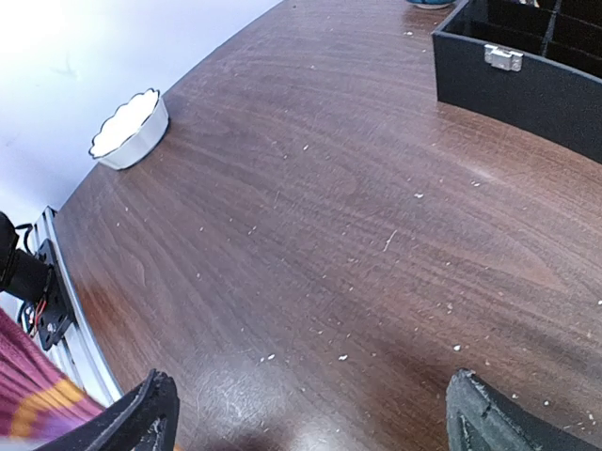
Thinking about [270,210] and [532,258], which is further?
[270,210]

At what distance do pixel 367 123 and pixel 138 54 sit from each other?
0.468 m

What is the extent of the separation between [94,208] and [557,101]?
1.792ft

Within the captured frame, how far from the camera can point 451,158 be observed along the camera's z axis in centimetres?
24.2

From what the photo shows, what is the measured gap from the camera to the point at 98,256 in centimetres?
33.0

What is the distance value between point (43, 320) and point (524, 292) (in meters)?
0.498

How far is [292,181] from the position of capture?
284 mm

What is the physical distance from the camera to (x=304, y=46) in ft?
1.389

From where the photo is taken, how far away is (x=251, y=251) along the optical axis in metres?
0.260

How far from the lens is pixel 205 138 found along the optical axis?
1.219 ft

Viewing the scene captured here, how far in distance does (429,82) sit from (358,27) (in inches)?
7.40

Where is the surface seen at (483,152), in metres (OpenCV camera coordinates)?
(0.148, -0.059, 0.235)

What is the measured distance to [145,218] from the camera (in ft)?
1.087

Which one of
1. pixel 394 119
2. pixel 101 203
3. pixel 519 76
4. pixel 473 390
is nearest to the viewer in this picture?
pixel 473 390

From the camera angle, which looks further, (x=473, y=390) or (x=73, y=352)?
(x=73, y=352)

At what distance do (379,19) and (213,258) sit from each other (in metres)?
0.415

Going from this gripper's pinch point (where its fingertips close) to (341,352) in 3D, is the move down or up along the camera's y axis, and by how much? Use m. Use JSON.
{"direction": "down", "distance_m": 0.029}

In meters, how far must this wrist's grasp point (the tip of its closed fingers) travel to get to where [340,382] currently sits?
0.105

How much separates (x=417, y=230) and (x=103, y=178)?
0.449m

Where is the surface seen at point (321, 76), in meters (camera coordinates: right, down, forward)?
(0.019, -0.180, 0.362)

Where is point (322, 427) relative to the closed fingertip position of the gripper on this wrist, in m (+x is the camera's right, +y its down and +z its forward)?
(0.009, 0.073, 0.079)

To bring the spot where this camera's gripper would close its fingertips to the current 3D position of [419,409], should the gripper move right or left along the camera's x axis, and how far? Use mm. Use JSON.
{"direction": "right", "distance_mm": 66}

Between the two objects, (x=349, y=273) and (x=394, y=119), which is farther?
(x=394, y=119)

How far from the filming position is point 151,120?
15.13 inches

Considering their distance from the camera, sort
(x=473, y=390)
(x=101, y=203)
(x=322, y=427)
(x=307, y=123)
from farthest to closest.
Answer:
(x=101, y=203)
(x=307, y=123)
(x=322, y=427)
(x=473, y=390)

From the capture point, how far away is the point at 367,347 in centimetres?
19.0

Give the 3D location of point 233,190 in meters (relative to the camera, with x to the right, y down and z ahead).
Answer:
(-0.070, -0.032, 0.304)
